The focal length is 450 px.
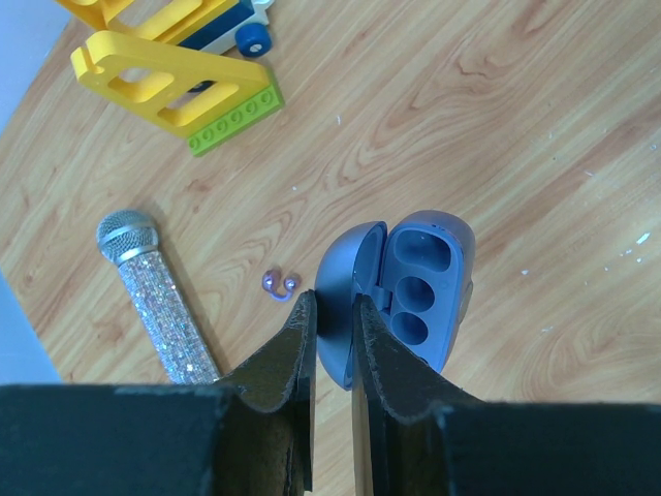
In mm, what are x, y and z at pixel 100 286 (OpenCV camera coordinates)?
(-238, 40, 466)

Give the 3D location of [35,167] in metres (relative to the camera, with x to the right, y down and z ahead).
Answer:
(-0.326, -0.089, 0.499)

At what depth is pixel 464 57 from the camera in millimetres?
302

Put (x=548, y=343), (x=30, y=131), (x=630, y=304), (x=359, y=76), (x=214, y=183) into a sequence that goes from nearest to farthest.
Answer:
(x=630, y=304) < (x=548, y=343) < (x=359, y=76) < (x=214, y=183) < (x=30, y=131)

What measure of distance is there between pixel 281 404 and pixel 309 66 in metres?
0.332

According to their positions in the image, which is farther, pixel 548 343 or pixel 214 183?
pixel 214 183

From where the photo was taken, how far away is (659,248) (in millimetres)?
260

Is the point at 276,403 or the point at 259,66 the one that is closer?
the point at 276,403

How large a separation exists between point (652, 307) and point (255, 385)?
0.280 meters

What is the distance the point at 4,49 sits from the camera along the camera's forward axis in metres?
0.451

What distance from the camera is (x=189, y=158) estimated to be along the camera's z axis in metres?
0.406

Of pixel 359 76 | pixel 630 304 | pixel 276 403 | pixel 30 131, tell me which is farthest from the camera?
pixel 30 131

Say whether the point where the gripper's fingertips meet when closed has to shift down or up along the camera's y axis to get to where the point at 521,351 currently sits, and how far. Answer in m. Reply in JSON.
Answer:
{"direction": "down", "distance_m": 0.051}

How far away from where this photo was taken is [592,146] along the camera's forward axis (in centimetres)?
27.2

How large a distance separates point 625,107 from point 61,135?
511mm

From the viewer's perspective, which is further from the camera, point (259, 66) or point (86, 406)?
point (259, 66)

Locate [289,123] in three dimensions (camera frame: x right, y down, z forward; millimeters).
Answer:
(-33, -100, 361)

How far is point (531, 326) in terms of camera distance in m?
0.292

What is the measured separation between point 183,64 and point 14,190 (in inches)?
13.77

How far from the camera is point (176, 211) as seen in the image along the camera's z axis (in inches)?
16.42

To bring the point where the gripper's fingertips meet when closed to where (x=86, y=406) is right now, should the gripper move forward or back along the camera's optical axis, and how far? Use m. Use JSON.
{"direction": "back", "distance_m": 0.116}

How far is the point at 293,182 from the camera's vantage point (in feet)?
1.190

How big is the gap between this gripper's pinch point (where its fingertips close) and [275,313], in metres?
0.236

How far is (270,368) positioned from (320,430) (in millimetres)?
308

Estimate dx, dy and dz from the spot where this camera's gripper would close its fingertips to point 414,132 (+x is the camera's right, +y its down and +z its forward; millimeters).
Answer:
(58, -101, 170)

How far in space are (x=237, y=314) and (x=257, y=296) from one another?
0.093 ft

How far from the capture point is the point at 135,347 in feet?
1.475
